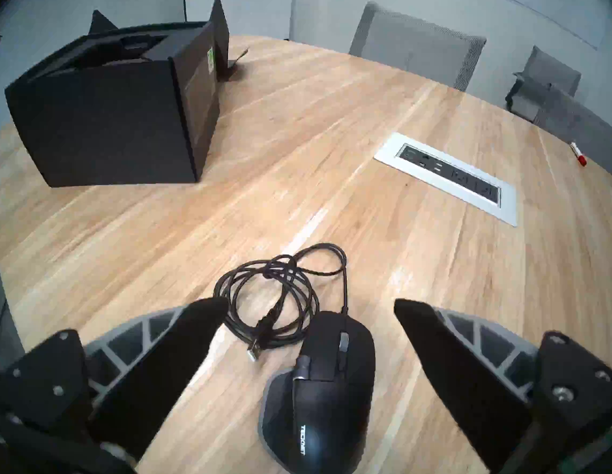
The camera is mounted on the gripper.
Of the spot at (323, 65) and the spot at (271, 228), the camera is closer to the spot at (271, 228).
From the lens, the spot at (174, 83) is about 233 millimeters away.
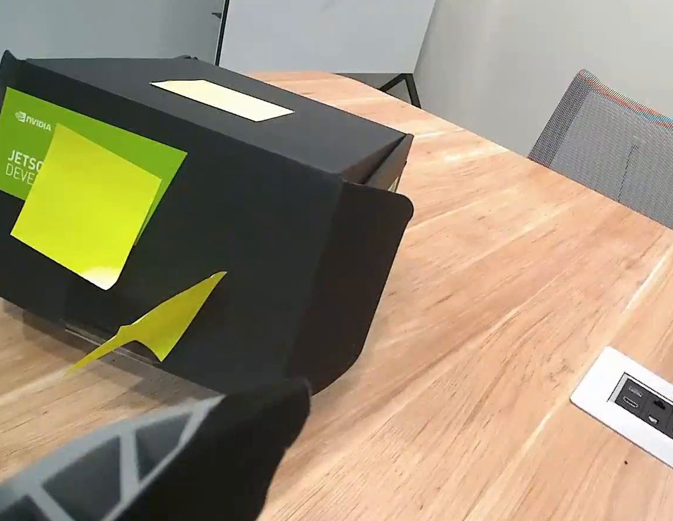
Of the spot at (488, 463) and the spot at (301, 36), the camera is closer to the spot at (488, 463).
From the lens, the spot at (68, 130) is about 362 millimeters away.
